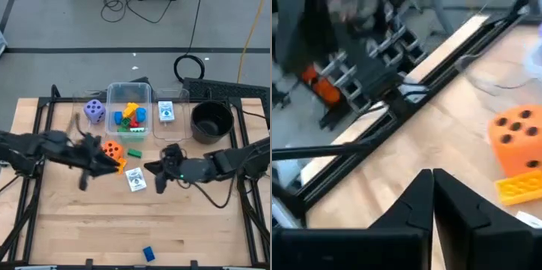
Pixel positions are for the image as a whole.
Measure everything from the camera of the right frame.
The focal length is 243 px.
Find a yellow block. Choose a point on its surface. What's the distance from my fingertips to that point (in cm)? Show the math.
Where the fingertips would meet: at (430, 177), depth ≈ 10.9 cm
Yellow block: at (524, 186), depth ≈ 33.7 cm
Forward = object depth − fingertip depth = 33.7 − 10.9 = 22.8 cm
Right of the fingertips ≈ 15.5 cm
Down from the fingertips ≈ 5.2 cm
Straight-line distance = √(forward² + right² + down²) = √(22.8² + 15.5² + 5.2²) = 28.1 cm
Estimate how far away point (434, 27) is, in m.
2.91
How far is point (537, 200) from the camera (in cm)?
33.4
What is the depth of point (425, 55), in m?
2.31
